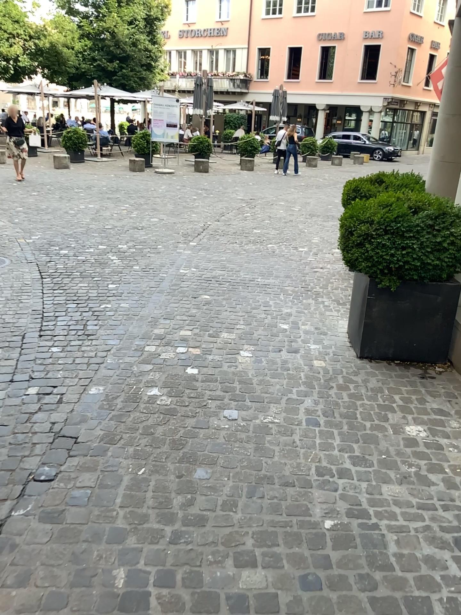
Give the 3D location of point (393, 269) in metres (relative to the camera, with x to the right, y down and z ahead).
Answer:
(1.08, -0.21, 3.37)

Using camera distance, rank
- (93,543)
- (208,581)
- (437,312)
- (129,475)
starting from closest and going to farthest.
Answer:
1. (208,581)
2. (93,543)
3. (129,475)
4. (437,312)

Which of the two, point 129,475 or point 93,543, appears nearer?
point 93,543

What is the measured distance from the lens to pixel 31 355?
3500 mm

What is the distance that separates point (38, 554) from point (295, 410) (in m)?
1.52

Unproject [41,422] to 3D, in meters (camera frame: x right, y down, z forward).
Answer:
(-0.99, 0.64, 2.69)

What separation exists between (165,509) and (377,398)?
1519 millimetres

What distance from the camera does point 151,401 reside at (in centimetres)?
296

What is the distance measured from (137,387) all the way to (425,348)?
1.98 meters

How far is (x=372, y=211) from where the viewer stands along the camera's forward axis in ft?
11.4

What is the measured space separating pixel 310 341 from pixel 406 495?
179 cm

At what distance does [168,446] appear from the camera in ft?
8.27

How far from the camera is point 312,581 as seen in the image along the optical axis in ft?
5.82

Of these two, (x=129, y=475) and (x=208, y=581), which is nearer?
(x=208, y=581)

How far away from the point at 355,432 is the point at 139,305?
2.48 m

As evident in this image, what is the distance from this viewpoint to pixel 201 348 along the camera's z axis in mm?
3729

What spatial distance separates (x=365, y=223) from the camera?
3.49m

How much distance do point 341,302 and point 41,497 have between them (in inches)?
131

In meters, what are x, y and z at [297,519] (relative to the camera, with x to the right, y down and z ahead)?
(0.27, 0.88, 2.06)

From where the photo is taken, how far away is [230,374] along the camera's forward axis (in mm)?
3332

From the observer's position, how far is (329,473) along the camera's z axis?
2355 millimetres

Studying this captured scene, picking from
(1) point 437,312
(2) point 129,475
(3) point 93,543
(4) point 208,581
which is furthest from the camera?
(1) point 437,312
